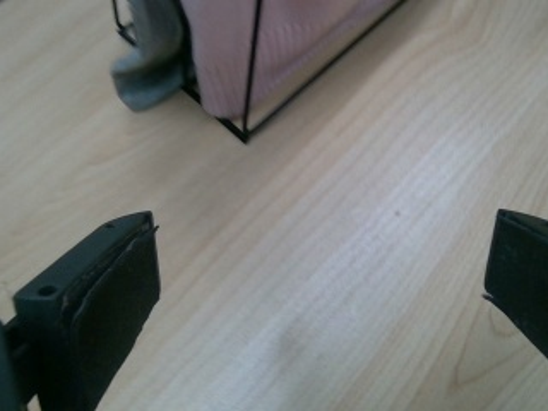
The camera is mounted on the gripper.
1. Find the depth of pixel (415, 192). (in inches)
Relative to the camera, pixel (415, 192) sits at a depth of 7.6in.
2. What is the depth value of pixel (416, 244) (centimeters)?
From where the picture was taken, pixel (416, 244) is about 18.1cm away.
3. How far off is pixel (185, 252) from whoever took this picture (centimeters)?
Looking through the camera, pixel (185, 252) is about 20.5cm away.
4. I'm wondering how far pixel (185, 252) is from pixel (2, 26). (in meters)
The Euclidean distance from pixel (2, 26) to pixel (185, 252) measures 0.296m.
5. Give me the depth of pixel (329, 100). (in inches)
From the lens, pixel (329, 100) is about 9.0in away.
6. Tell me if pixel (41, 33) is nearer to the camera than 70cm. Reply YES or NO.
YES
